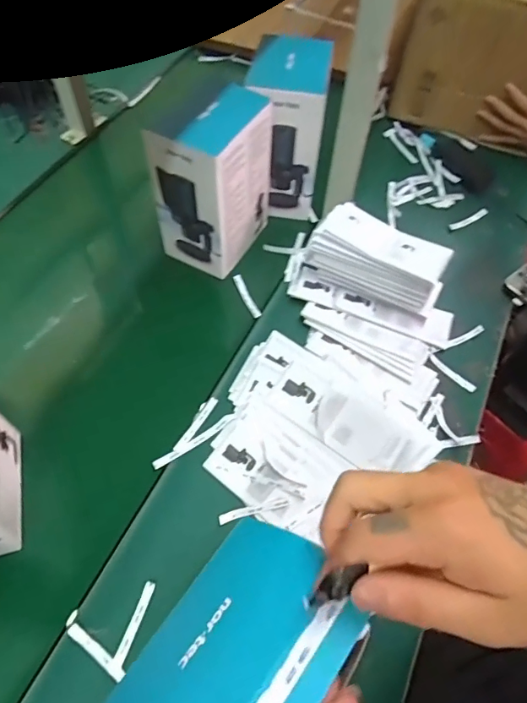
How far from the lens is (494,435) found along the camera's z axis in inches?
38.65

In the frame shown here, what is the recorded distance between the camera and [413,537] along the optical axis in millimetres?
213

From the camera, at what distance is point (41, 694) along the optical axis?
485 millimetres

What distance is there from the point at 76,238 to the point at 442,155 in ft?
3.39

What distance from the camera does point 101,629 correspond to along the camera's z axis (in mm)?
514

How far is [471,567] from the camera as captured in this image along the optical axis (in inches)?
8.18

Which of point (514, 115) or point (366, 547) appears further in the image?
point (514, 115)

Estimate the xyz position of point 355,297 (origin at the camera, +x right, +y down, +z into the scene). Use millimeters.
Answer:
(146, -87, 760)

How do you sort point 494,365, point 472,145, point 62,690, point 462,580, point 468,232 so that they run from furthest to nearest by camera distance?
point 472,145 > point 468,232 > point 494,365 > point 62,690 > point 462,580

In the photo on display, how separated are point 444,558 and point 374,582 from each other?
3.5 centimetres

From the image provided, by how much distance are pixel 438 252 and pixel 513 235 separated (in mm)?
217

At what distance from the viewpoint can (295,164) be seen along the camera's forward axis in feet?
2.48

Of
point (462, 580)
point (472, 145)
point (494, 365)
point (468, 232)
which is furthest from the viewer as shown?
point (472, 145)

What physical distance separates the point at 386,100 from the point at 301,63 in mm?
415

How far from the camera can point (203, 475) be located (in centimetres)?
60.5

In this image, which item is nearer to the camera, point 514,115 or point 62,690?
point 62,690

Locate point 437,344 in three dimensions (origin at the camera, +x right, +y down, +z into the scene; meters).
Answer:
(0.263, -0.011, 0.721)

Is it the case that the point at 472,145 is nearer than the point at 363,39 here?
No

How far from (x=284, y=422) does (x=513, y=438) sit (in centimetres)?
59.5

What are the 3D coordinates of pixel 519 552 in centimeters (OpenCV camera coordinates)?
(11.0, 8.6, 20.5)

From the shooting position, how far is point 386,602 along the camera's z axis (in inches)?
8.61

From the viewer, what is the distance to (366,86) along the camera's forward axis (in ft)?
2.10

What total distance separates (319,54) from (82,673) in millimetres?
841
